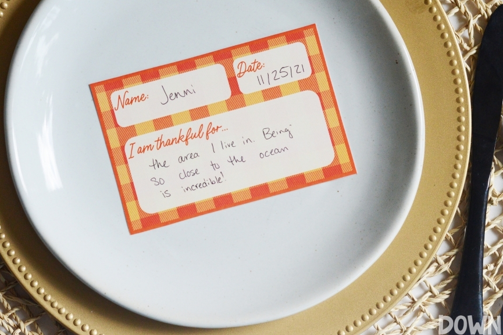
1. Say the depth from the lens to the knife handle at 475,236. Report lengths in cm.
Approximately 30.4 cm
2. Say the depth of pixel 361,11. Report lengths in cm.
Approximately 28.2 cm
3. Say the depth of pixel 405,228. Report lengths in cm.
Approximately 29.3 cm
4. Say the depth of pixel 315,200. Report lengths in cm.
Approximately 29.1 cm
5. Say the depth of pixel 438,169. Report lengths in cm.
Approximately 29.1 cm
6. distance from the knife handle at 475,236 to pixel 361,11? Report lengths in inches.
Approximately 6.8 in
